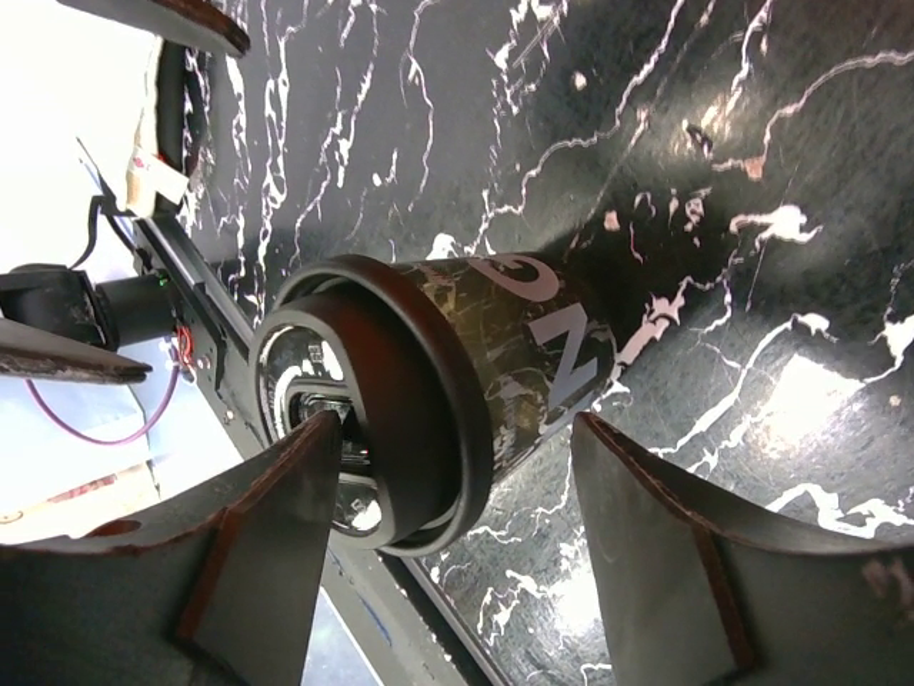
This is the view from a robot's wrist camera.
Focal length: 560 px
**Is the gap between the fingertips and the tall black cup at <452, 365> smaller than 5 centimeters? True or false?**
True

